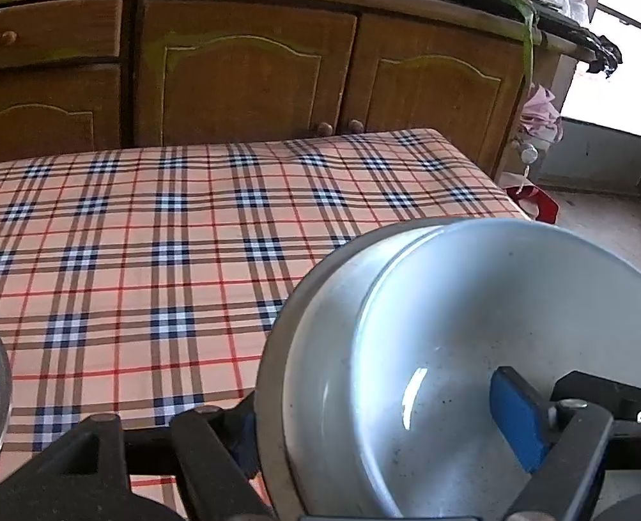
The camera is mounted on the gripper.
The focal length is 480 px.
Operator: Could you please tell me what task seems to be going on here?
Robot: Handling or nesting metal bowls
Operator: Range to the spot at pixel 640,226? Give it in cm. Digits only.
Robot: 175.7
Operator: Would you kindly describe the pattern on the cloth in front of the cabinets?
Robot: It has a plaid pattern of crossing stripes and checks.
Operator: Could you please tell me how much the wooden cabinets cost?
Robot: Can't tell from the photo
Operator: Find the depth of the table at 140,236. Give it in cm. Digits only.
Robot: 49.6
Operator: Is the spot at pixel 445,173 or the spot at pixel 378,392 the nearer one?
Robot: spot at pixel 378,392
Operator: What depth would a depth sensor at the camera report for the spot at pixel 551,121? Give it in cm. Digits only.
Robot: 109.5
